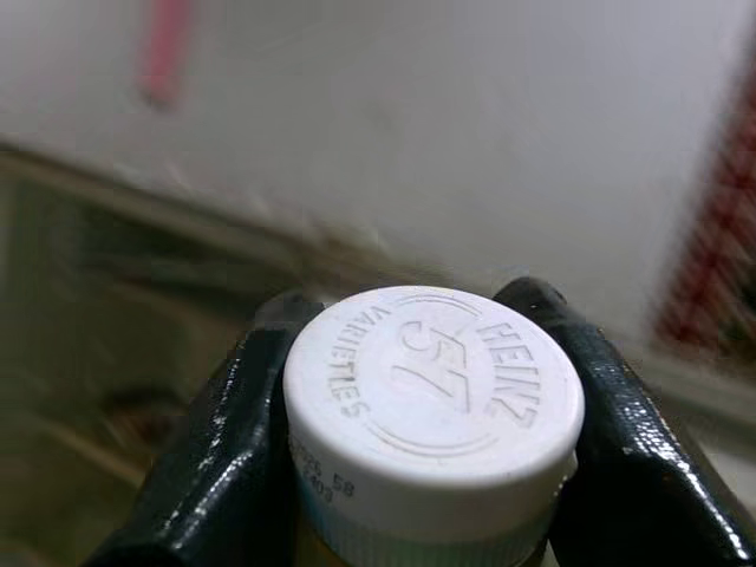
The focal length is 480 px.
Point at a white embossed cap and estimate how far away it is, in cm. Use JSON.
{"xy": [434, 406], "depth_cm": 5.9}
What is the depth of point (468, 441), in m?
0.055
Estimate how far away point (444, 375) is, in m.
0.062
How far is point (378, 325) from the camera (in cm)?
6.9
